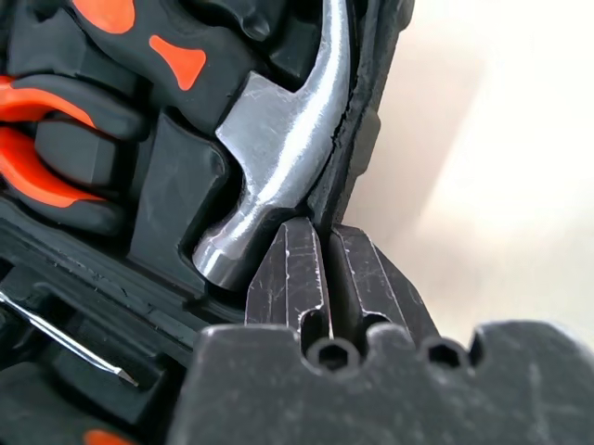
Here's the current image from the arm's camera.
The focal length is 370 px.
- point (188,113) camera range: 110 millimetres.
- point (148,161) observed depth: 128 millimetres.
- far object point (85,100) vs point (234,381): Point (85,100).
